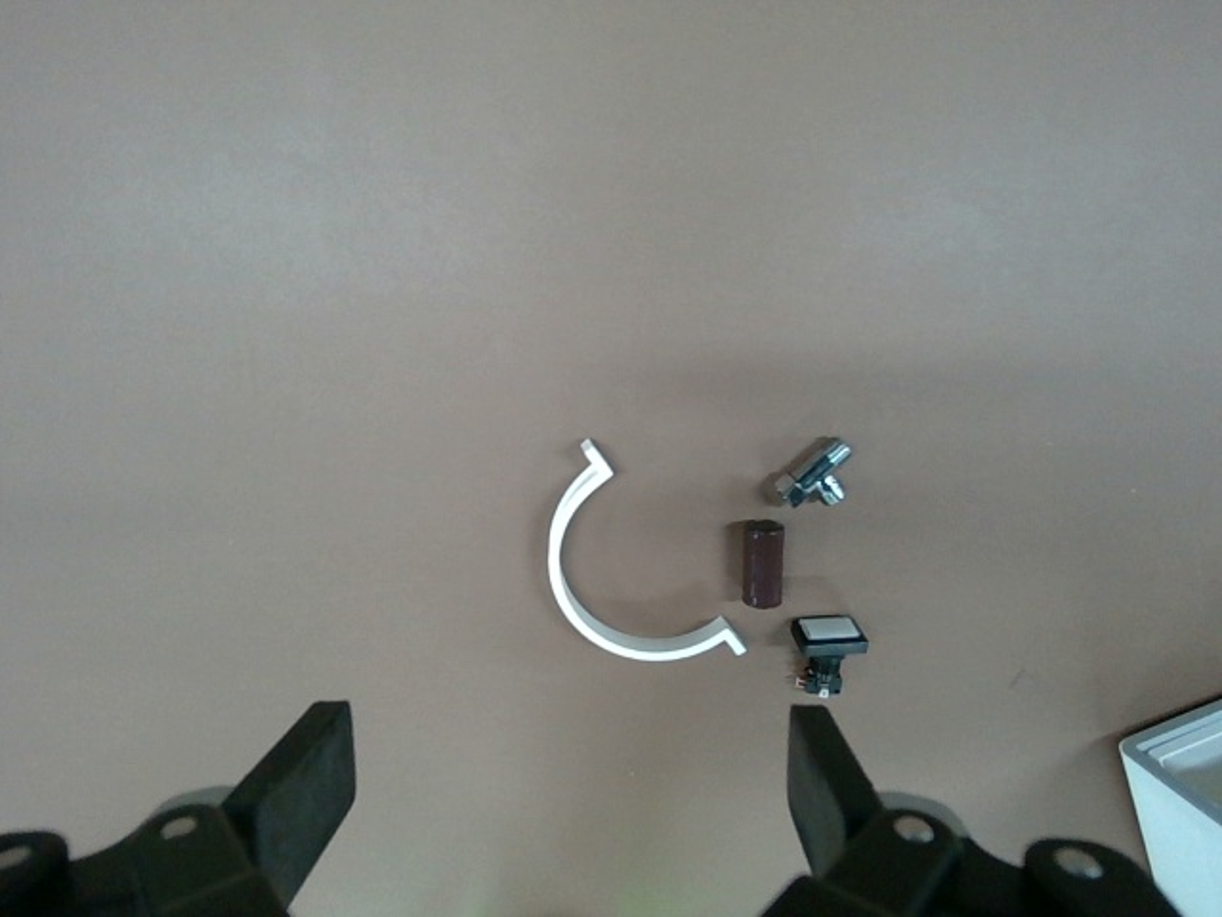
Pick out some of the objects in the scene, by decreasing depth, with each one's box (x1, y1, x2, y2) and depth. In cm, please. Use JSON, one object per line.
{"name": "dark brown cylinder", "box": [743, 520, 785, 608], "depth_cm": 54.3}
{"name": "metal pipe fitting", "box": [773, 437, 852, 508], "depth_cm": 53.5}

